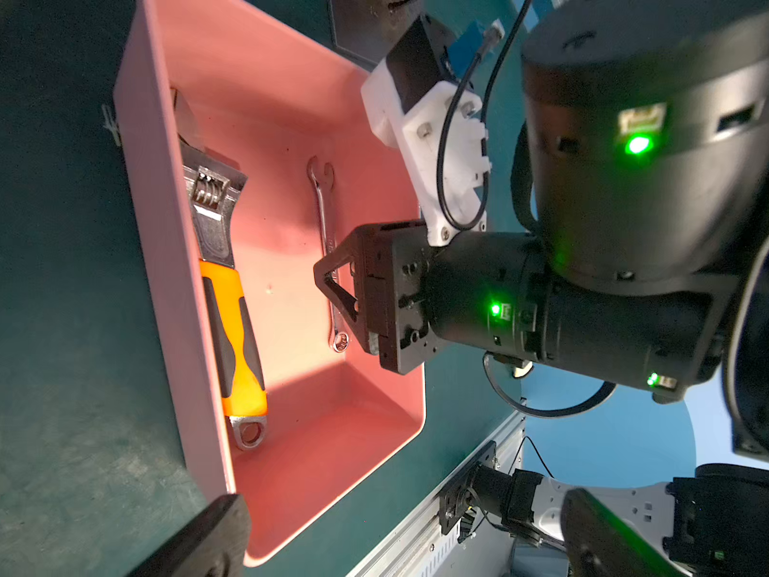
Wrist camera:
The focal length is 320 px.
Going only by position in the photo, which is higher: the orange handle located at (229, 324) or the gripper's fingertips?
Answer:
The orange handle located at (229, 324)
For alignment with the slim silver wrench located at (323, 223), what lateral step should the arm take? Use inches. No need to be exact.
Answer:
3 in left
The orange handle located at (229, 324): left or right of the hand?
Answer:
Left
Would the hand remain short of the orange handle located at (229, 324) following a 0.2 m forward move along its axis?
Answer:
Nope
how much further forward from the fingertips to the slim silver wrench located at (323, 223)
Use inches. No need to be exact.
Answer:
8 in
